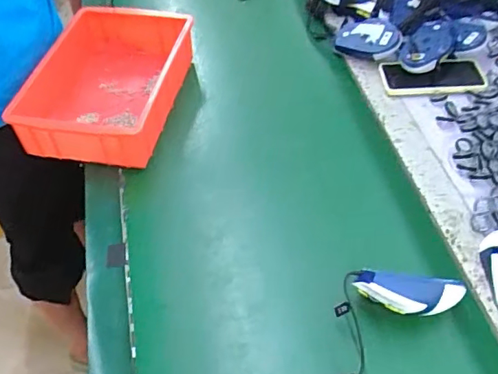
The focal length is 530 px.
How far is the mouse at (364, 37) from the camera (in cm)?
91.3
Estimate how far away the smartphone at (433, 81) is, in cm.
85.6
